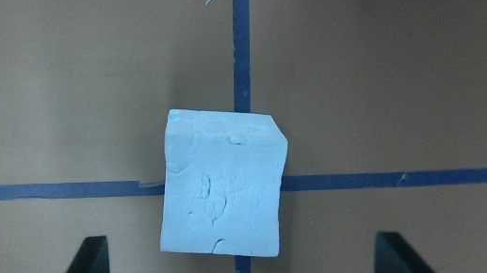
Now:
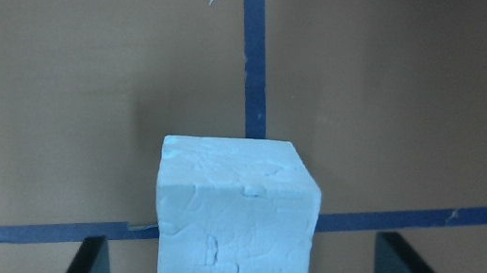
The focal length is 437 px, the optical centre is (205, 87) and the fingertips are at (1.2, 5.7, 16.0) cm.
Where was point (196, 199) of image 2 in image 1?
[194, 145]
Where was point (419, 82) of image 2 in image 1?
[370, 67]
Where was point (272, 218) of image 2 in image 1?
[251, 161]
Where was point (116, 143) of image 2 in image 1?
[131, 116]
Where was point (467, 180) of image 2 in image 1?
[413, 148]
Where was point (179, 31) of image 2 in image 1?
[182, 25]
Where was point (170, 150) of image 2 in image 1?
[175, 117]
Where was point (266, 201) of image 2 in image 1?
[246, 148]
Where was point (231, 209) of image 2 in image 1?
[220, 153]
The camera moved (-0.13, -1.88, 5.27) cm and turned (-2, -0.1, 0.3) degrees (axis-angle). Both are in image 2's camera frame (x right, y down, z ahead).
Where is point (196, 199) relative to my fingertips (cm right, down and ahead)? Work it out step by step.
Match in image 1: (194, 145)
Lens distortion: small
Corrected for the turn = (194, 145) rotated by (2, 0.1, -0.3) degrees = (195, 130)
Shift in y = 130 - 199 = -69 px
Pixels from centre = 130 - 87 = 43 px
Depth = (focal length * move down - pixels from centre * move ahead) / shift = (437 * (-1.88) - 43 * 5.27) / (-69) = (-821.56 - 226.61) / (-69) = -1048.17 / (-69) = 15.2 cm
Right of the camera = (x - centre x) * depth / focal length = (196 - 205) * 15.2 / 437 = -0.3 cm
Down from the camera = (y - centre y) * depth / focal length = (199 - 87) * 15.2 / 437 = 3.9 cm
Offset = (right, down, depth) - fingertips = (-0.3, 3.9, 15.2) - (1.2, 5.7, 16.0) = (-1.5, -1.8, -0.8) cm
Would closing now pinch that exact spot? no
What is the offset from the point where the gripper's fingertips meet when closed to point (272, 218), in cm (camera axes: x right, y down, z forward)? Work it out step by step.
Match in image 1: (251, 161)
Lens distortion: small
Corrected for the turn = (251, 161) rotated by (2, 0.1, -0.3) degrees = (252, 145)
Shift in y = 145 - 218 = -73 px
Pixels from centre = 145 - 87 = 58 px
Depth = (focal length * move down - pixels from centre * move ahead) / shift = (437 * (-1.88) - 58 * 5.27) / (-73) = (-821.56 - 305.66) / (-73) = -1127.22 / (-73) = 15.4 cm
Right of the camera = (x - centre x) * depth / focal length = (272 - 205) * 15.4 / 437 = 2.4 cm
Down from the camera = (y - centre y) * depth / focal length = (218 - 87) * 15.4 / 437 = 4.6 cm
Offset = (right, down, depth) - fingertips = (2.4, 4.6, 15.4) - (1.2, 5.7, 16.0) = (1.2, -1.1, -0.6) cm
Would closing now pinch that exact spot? maybe
